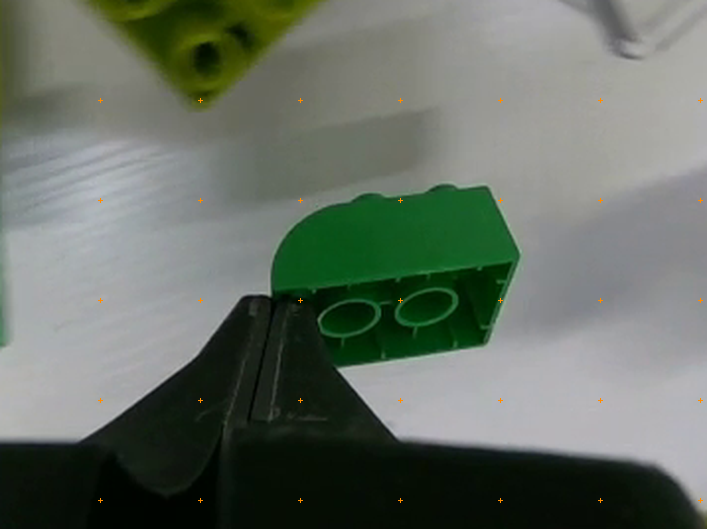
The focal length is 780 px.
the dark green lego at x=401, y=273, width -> Close to 47mm.
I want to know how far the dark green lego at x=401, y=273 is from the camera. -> About 145mm from the camera.
